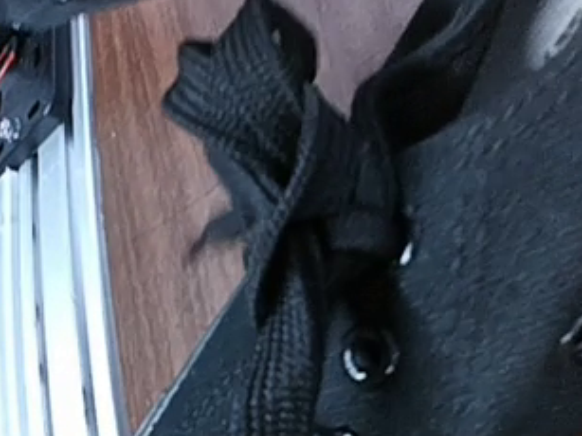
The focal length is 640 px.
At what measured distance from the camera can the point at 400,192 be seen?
8.3 cm

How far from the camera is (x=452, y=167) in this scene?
0.079m

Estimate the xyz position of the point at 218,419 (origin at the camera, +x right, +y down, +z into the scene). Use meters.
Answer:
(-0.014, 0.041, 0.125)

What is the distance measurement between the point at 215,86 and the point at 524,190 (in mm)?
42

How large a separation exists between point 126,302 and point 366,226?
0.152 metres

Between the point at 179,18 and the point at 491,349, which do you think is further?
the point at 179,18

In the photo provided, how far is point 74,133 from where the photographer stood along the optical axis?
26.7cm

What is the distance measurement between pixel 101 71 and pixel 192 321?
0.135m

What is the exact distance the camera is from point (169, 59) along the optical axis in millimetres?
235

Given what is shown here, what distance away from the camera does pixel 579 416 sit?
81 mm

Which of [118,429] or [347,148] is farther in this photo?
[118,429]

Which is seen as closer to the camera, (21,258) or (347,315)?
(347,315)

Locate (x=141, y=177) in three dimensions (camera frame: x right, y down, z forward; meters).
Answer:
(-0.053, -0.015, 0.226)

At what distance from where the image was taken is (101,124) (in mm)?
256

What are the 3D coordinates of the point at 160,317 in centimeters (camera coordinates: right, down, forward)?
(-4.2, 3.2, 20.0)

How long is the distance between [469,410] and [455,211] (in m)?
0.026

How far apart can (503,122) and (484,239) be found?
1.5 cm

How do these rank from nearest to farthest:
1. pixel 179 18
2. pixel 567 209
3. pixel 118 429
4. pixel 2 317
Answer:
1. pixel 567 209
2. pixel 118 429
3. pixel 179 18
4. pixel 2 317

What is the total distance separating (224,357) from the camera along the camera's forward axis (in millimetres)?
130

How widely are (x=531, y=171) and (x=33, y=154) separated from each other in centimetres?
26.5

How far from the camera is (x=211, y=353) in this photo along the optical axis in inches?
5.23

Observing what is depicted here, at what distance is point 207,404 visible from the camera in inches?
5.07

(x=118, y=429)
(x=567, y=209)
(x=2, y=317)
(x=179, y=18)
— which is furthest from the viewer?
(x=2, y=317)
